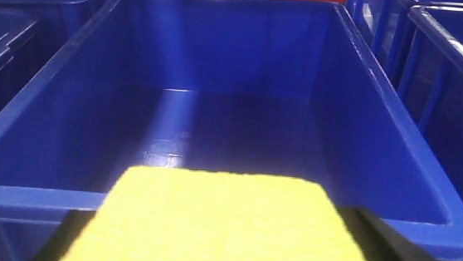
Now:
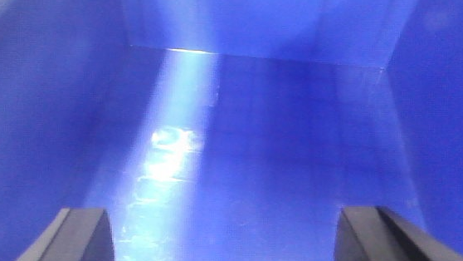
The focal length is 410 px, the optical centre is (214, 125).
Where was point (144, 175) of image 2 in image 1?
[151, 154]
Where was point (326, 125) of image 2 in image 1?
[269, 129]
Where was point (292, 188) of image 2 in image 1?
[245, 160]
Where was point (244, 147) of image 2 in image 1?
[215, 141]
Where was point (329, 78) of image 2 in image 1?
[273, 104]
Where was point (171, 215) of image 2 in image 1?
hidden
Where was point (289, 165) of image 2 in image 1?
[243, 149]
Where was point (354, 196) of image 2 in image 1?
[284, 164]
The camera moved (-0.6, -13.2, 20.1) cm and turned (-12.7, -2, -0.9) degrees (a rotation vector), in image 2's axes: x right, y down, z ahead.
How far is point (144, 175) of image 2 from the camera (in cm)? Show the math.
Same point in image 1: (151, 154)
Lens distortion: small
With the camera's turn undone = (151, 154) rotated by (12.7, 2, 0.9) degrees = (165, 62)
Parallax in y = 62 - 175 = -113 px
Pixels from centre = 62 - 125 = -63 px
Depth = (focal length × move down - pixels from centre × move ahead) / parallax = (410 × (-13.2) - (-63) × 20.1) / (-113) = (-5412 - (-1266.3)) / (-113) = -4145.7 / (-113) = 36.7 cm
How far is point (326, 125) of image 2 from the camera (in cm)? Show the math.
Same point in image 1: (269, 129)
Lens distortion: small
With the camera's turn undone = (269, 129) rotated by (12.7, 2, 0.9) degrees = (286, 38)
Parallax in y = 38 - 125 = -87 px
Pixels from centre = 38 - 125 = -87 px
Depth = (focal length × move down - pixels from centre × move ahead) / parallax = (410 × (-13.2) - (-87) × 20.1) / (-87) = (-5412 - (-1748.7)) / (-87) = -3663.3 / (-87) = 42.1 cm
